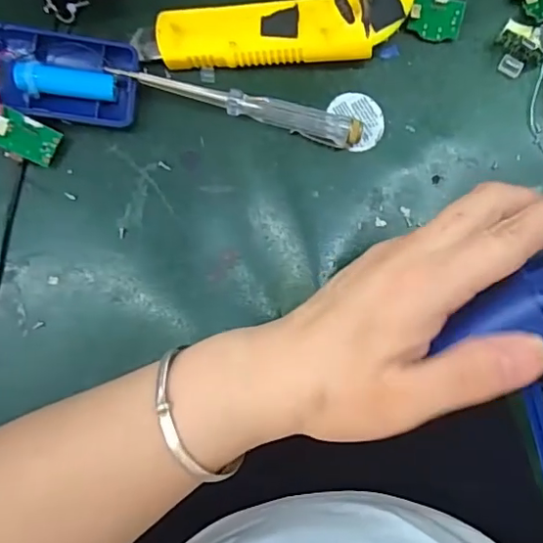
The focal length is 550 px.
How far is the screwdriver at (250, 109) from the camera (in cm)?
30.7
